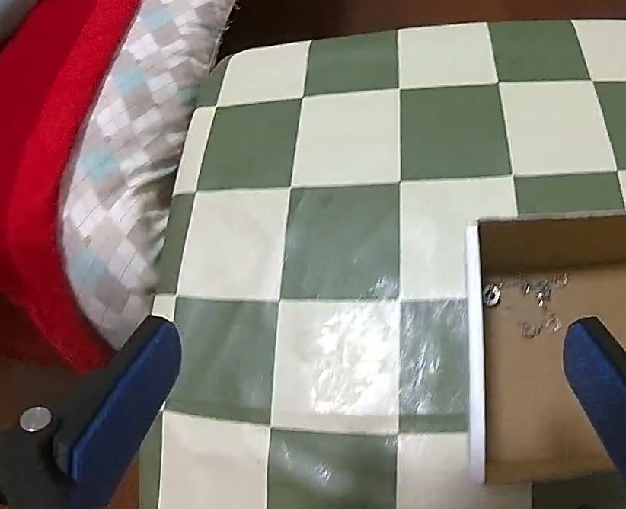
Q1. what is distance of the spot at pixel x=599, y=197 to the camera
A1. 10.3 inches.

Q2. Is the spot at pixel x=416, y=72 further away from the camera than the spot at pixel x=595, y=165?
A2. Yes.

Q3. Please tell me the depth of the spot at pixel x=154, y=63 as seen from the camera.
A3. 16.1 inches.

